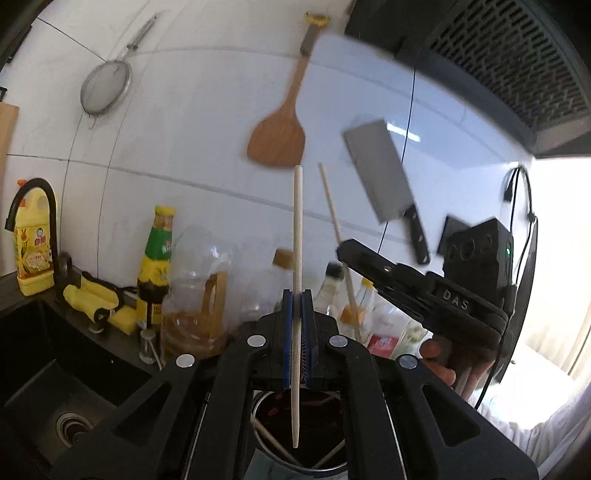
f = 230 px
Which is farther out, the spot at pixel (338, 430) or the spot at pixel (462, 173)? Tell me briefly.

The spot at pixel (462, 173) is deeper.

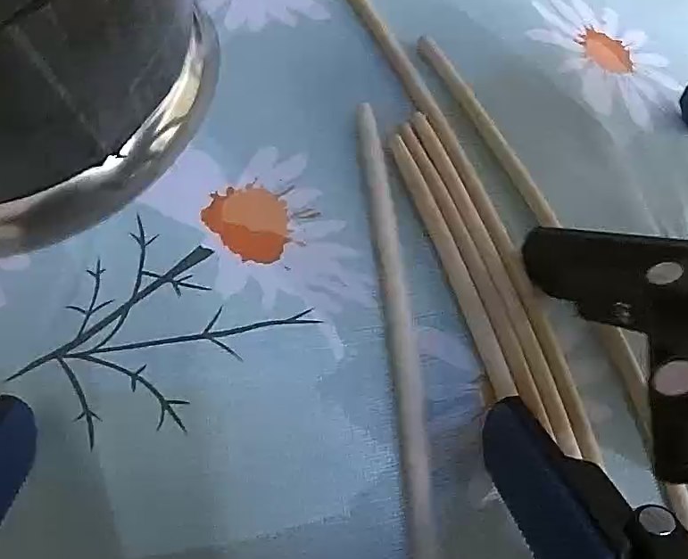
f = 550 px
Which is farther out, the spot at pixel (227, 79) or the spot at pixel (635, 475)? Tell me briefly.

The spot at pixel (227, 79) is deeper.

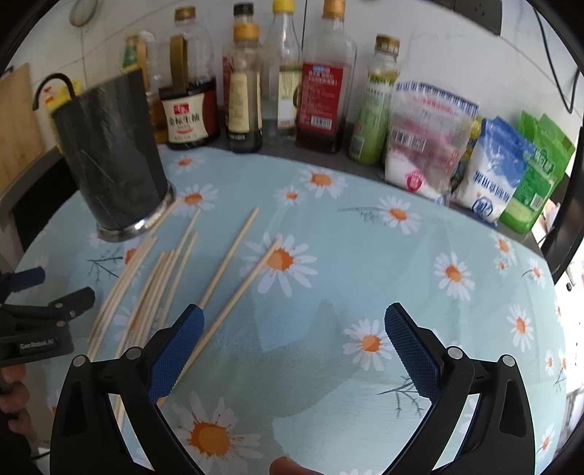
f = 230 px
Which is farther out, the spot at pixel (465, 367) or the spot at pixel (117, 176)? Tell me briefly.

The spot at pixel (117, 176) is deeper.

